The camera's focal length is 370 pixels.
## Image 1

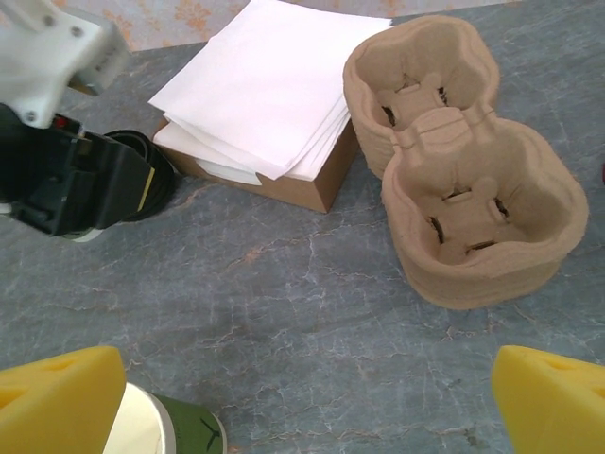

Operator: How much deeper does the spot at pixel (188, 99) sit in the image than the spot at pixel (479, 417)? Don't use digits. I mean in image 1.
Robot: Fourteen centimetres
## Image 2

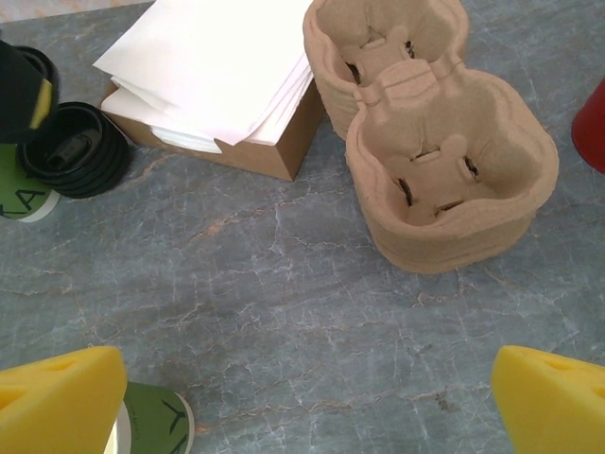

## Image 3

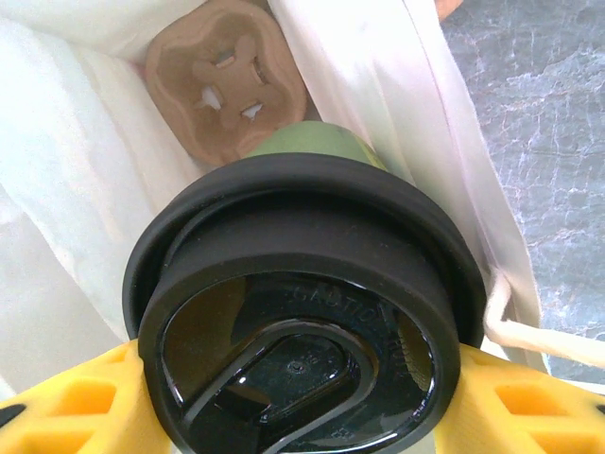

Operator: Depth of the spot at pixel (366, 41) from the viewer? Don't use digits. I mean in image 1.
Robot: Thirty centimetres
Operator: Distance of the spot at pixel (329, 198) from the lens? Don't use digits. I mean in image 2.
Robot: Thirty-four centimetres
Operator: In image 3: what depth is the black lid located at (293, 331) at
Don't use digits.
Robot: Eight centimetres
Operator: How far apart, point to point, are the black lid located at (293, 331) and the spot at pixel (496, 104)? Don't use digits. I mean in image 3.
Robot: Thirty-two centimetres
